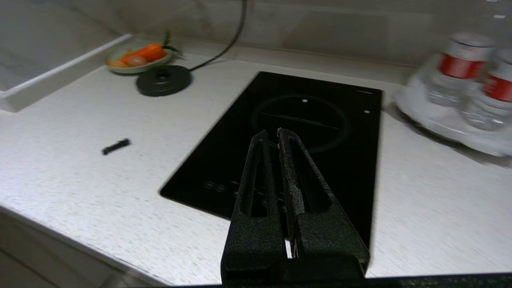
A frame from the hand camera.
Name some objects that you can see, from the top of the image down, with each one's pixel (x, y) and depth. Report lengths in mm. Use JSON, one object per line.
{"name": "clear plastic water bottle", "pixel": [467, 50], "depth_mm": 435}
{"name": "orange carrot", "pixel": [154, 51], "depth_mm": 729}
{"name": "green plate", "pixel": [118, 52], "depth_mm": 783}
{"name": "small black object", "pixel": [163, 81], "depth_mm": 644}
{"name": "clear plastic water bottle", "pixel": [489, 107], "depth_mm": 425}
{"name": "white tray", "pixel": [447, 123], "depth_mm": 455}
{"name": "black induction cooktop", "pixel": [338, 124], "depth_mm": 509}
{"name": "small black object", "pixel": [125, 142], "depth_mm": 502}

